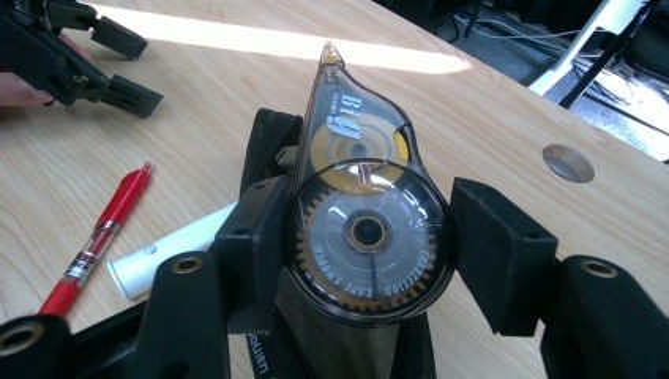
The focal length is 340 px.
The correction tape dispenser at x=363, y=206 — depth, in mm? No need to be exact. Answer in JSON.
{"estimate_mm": 91}
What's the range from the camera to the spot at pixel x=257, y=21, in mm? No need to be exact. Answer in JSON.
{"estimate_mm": 407}
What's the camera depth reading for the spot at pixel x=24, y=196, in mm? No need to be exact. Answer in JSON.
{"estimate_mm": 232}
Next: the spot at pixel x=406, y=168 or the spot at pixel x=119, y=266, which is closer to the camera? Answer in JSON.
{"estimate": "spot at pixel x=406, y=168"}
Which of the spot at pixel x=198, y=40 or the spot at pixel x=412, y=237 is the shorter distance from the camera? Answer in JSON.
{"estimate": "spot at pixel x=412, y=237"}
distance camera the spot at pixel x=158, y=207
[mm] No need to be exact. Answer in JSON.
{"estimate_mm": 240}
